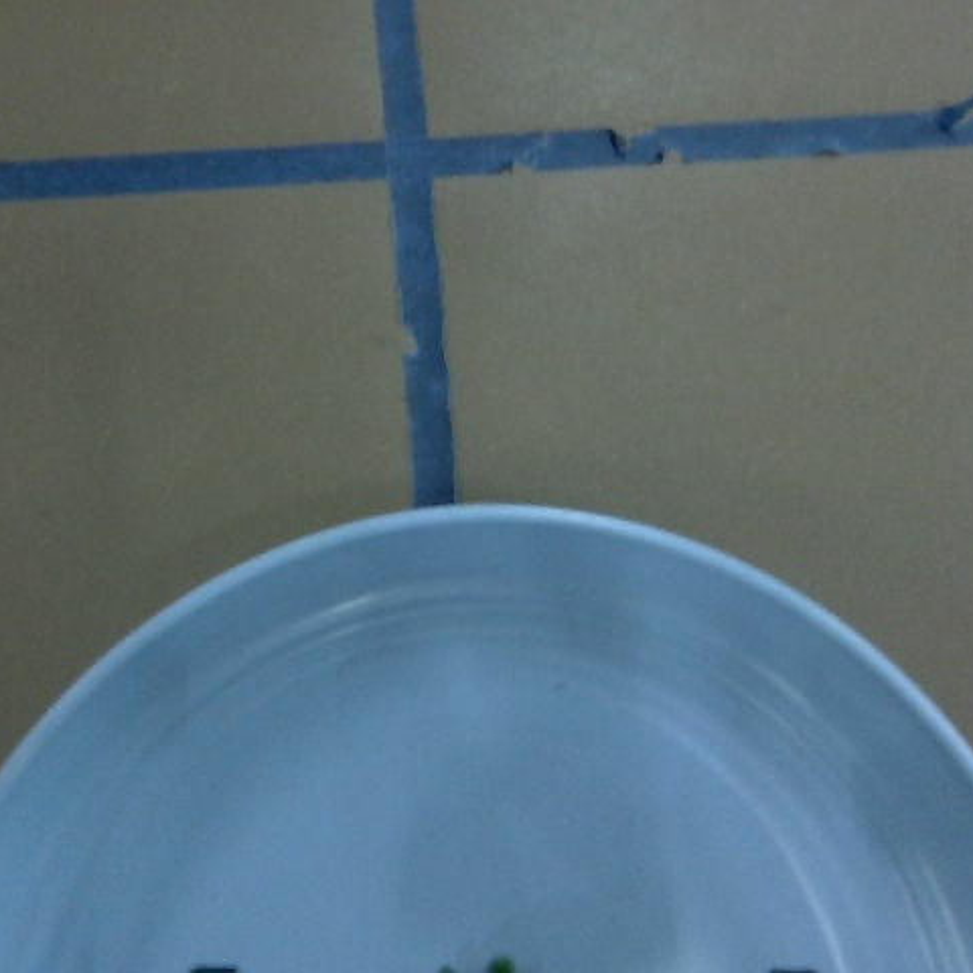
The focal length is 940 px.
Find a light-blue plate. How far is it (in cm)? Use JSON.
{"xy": [564, 740], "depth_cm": 18.5}
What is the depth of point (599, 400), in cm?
20.4
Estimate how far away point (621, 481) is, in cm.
20.0
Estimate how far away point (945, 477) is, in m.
0.202
